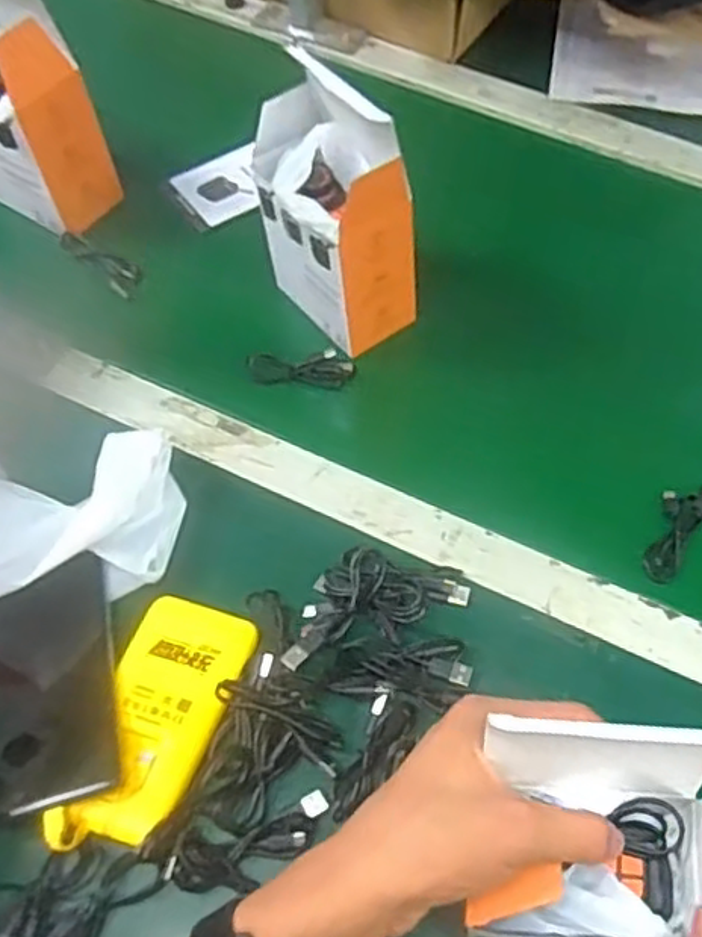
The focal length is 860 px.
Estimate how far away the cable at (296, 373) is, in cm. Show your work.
Edge pixels: (249, 370), (356, 370)
Actual size ≈ 7.9 cm
Size in the image = 356 − 249 = 107 px
Depth = focal length × actual size / size in the image = 860 × 7.9 / 107 = 63.5 cm
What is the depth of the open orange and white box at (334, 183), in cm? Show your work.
Edge pixels: (298, 46), (364, 356)
Actual size ≈ 21.8 cm
Size in the image = √((364 − 298)² + (356 − 46)²) = 317 px
Depth = focal length × actual size / size in the image = 860 × 21.8 / 317 = 59.1 cm
